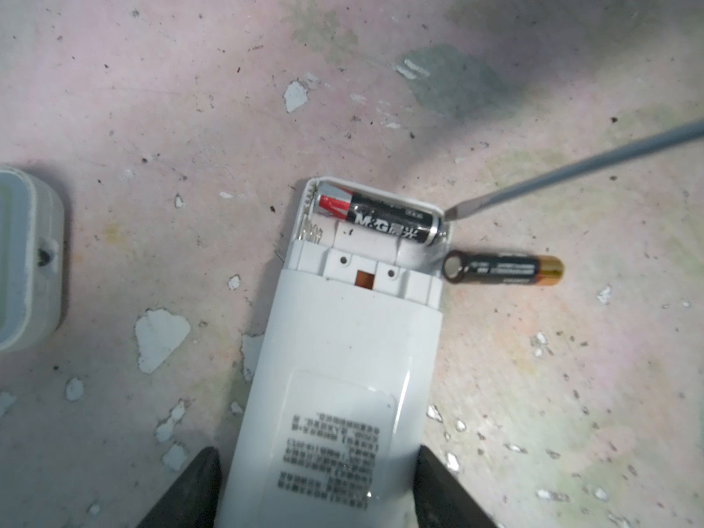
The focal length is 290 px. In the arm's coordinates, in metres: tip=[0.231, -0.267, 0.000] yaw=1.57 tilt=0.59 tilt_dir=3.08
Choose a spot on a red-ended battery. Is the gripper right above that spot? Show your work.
Red-ended battery: at (392, 218)
Where the gripper would land: (309, 460)
Gap right in the image: about 0.025 m
Gap up in the image: about 0.070 m
Image right, in the arm's axes = (cos(yaw), sin(yaw)) = (cos(1.57), sin(1.57)) = (0.001, 1.000)
Image up, in the arm's axes = (-sin(yaw), cos(yaw)) = (-1.000, 0.001)
Move = gap right * image right + gap up * image up = 0.025 * (0.001, 1.000) + 0.070 * (-1.000, 0.001) = (-0.070, 0.025) m
Goal = tip + move = (0.231, -0.267) + (-0.070, 0.025) = (0.161, -0.242) m
Length of the move = sqrt((-0.070)^2 + 0.025^2) = 0.074 m
Lined up (within 0.02 m)? 0.074 >= 0.02, so no
